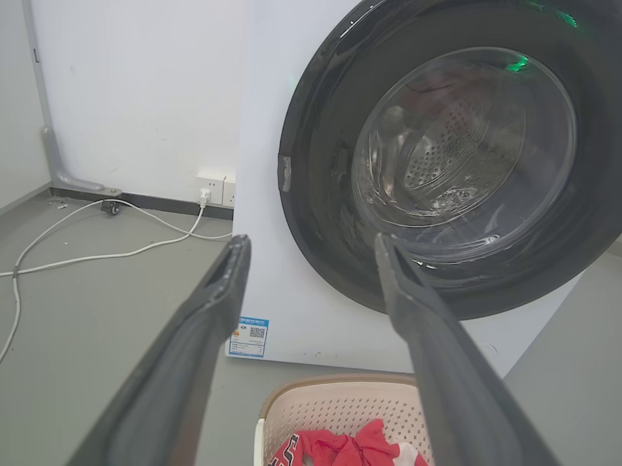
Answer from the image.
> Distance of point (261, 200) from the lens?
0.464 m
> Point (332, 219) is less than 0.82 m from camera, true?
Yep
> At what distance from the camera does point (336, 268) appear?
0.488 m
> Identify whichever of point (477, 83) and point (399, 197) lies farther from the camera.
Point (399, 197)
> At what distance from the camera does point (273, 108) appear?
0.393 m
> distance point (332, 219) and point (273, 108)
0.167 m
